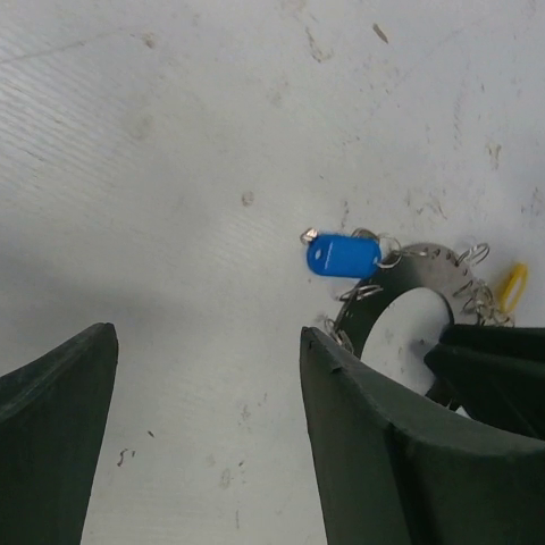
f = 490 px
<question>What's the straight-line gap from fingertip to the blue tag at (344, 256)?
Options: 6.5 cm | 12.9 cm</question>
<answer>12.9 cm</answer>
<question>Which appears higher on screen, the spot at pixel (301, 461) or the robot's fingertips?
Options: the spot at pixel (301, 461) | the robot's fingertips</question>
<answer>the robot's fingertips</answer>
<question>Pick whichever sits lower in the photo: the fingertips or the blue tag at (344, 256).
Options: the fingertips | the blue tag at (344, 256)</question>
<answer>the fingertips</answer>
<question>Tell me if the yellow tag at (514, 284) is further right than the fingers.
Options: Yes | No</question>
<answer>Yes</answer>
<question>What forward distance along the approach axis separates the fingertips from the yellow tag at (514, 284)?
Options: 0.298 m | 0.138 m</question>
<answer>0.138 m</answer>
